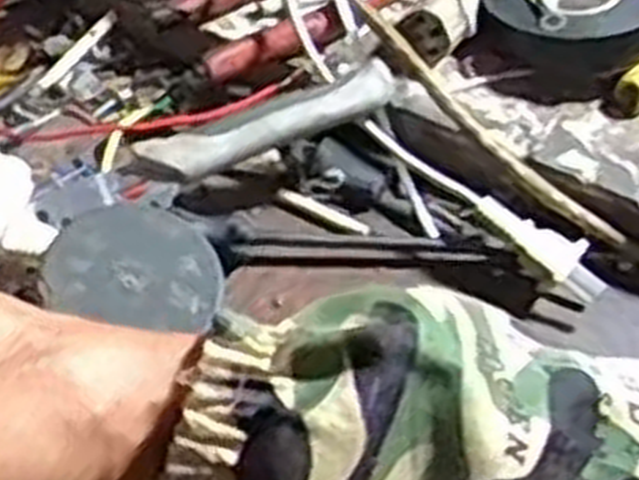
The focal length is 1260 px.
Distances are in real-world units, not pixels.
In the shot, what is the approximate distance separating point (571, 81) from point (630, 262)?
0.261 ft

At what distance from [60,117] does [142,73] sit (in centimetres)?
4.1

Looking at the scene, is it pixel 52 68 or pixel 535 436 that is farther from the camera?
pixel 52 68

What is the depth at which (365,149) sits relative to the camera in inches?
19.39

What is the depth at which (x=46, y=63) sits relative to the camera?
0.516 m

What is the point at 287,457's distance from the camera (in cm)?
28.8

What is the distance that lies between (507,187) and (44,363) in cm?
24.2

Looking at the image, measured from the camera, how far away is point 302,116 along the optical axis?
462mm

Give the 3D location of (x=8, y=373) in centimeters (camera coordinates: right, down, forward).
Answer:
(-7.0, 3.0, 28.6)

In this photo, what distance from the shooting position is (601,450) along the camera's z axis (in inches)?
13.06

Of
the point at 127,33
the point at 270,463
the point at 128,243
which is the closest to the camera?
the point at 270,463

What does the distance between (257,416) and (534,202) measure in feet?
0.706

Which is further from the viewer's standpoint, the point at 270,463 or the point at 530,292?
the point at 530,292

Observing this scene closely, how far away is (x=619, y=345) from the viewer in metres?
0.472

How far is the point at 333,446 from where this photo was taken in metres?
0.290

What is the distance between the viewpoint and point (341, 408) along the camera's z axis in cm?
29.4

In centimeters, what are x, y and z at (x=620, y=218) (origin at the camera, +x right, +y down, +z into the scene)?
(11.4, -0.8, 47.3)

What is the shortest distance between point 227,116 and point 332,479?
0.204 meters

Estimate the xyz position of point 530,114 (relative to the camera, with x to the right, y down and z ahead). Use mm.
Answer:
(84, -50, 493)

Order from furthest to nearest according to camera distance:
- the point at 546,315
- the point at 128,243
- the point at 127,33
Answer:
the point at 127,33 > the point at 546,315 > the point at 128,243

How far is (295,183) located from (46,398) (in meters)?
0.222

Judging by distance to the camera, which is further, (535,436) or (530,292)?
(530,292)

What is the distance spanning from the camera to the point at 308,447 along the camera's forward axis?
287 millimetres
